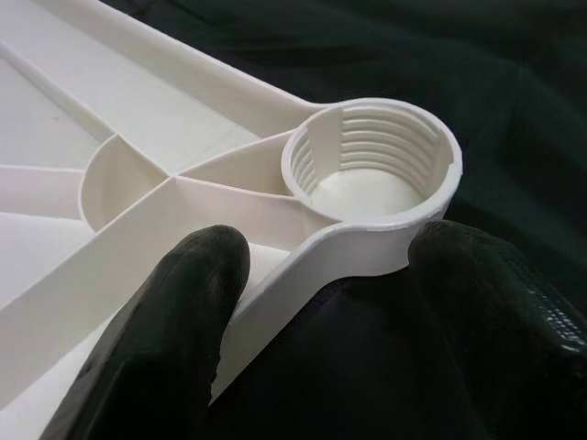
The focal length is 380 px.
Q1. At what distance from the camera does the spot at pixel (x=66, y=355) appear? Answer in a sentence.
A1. In this image, the depth of the spot at pixel (x=66, y=355) is roughly 10.9 cm.

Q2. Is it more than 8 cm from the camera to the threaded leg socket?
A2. yep

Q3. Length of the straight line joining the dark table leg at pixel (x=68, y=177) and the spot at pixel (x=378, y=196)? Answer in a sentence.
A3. I'd need a view that shows the dark table leg, and this one doesn't.

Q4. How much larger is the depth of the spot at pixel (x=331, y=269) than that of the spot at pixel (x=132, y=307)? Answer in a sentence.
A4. Compared with the spot at pixel (x=132, y=307), the spot at pixel (x=331, y=269) is farther from the lens by 4.8 cm.

